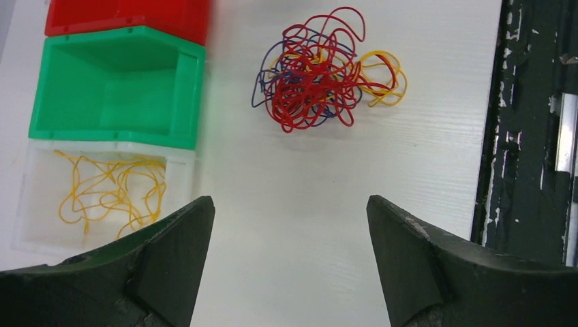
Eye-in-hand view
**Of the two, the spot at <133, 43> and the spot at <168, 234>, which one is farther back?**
the spot at <133, 43>

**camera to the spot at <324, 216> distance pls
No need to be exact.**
12 in

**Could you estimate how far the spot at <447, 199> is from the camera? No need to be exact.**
11 in

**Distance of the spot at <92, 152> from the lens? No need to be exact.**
12 in

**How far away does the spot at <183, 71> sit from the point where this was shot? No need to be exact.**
13 in

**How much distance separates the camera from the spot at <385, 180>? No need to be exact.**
11 in

